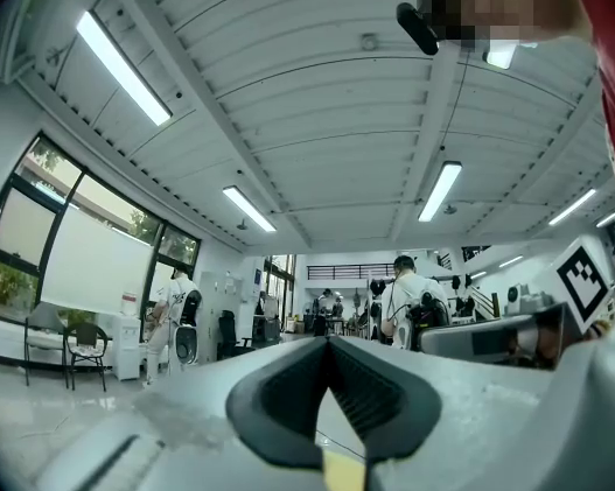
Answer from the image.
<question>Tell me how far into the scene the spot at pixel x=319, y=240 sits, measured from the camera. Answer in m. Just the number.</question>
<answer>4.0</answer>
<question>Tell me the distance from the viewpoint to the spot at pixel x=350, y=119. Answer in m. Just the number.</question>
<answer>1.4</answer>
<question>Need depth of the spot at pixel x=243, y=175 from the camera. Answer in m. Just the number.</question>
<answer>2.2</answer>
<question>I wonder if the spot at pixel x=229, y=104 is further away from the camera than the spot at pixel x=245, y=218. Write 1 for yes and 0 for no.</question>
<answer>0</answer>
